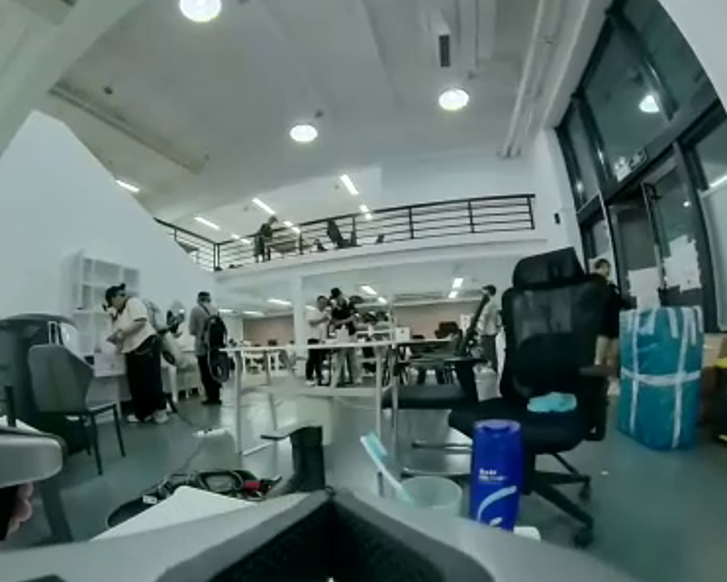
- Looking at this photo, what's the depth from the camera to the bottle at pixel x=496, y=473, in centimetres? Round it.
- 26 cm
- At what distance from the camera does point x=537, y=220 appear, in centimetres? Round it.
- 544 cm
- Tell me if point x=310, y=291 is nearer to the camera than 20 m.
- yes
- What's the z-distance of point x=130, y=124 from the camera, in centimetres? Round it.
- 471 cm
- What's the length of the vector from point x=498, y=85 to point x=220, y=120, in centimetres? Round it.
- 519 cm
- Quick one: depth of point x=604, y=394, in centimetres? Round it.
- 82 cm
